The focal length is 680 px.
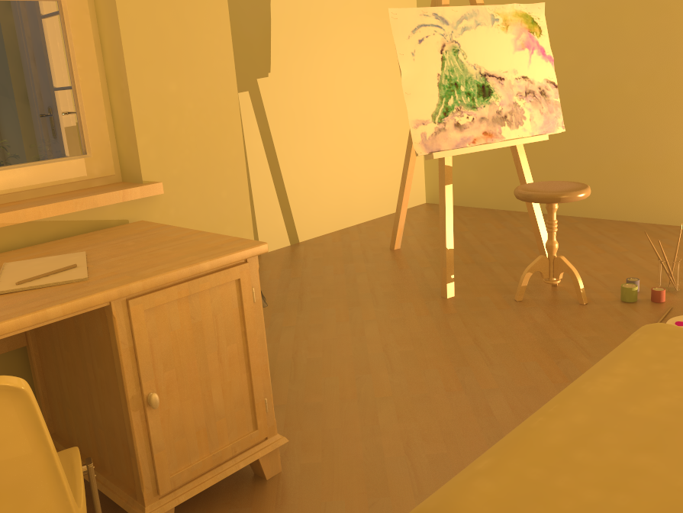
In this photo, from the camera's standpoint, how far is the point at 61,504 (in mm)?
1098

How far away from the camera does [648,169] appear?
4.54 m

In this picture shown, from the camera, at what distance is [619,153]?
4.65 metres

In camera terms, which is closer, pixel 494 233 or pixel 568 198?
pixel 568 198

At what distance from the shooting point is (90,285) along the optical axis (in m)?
1.60

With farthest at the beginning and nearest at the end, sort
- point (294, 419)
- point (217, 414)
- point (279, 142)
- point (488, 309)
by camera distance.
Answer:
point (279, 142), point (488, 309), point (294, 419), point (217, 414)

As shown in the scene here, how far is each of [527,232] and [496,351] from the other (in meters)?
2.03

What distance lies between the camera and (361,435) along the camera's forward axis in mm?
2241

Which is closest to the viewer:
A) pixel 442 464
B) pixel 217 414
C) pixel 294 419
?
pixel 217 414

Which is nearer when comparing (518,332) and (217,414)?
(217,414)

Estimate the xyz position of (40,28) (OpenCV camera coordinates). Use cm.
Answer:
(-99, -75, 218)

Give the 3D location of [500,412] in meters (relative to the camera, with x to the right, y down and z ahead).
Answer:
(0.54, 0.53, 2.32)

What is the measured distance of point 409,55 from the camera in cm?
329

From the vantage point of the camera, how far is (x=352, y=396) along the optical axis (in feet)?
8.23

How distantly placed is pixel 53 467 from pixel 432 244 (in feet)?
11.9

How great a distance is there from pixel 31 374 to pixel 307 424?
915mm

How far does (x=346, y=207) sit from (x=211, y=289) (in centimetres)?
344

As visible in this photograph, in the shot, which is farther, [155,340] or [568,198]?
[568,198]

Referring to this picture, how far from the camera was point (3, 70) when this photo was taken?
2.12 metres

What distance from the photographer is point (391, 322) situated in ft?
10.5

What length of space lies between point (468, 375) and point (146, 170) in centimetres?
141

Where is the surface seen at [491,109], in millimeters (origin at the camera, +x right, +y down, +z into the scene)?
(781, -768, 3539)

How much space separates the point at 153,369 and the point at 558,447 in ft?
3.15
